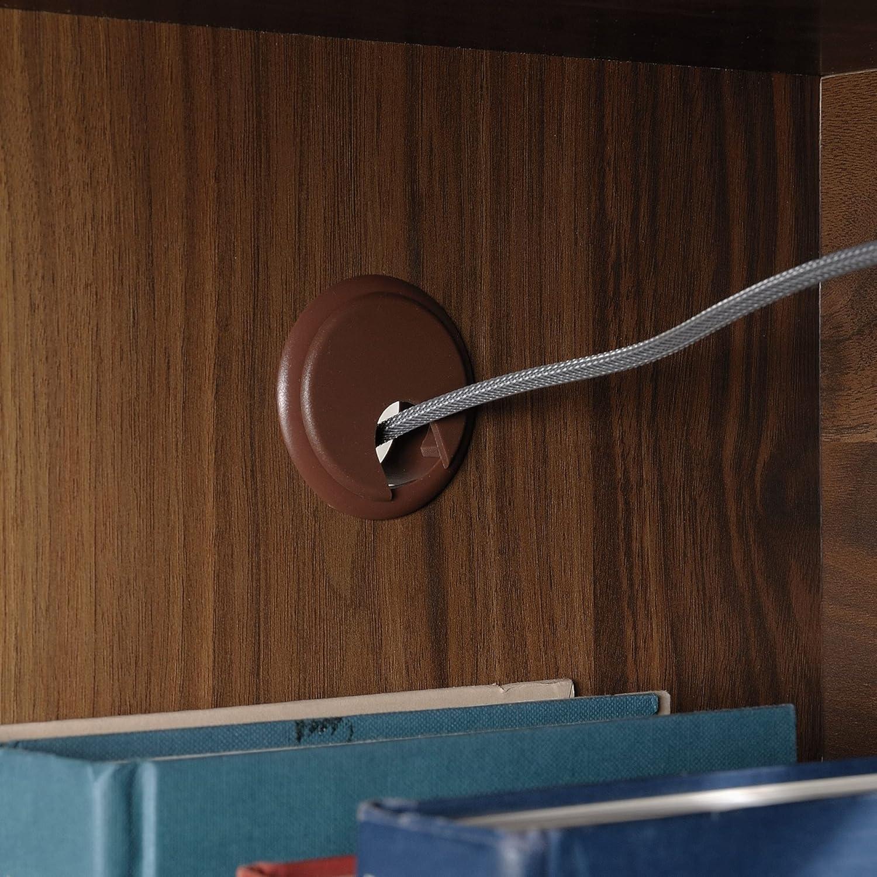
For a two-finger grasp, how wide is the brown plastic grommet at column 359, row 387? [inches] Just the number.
2.5

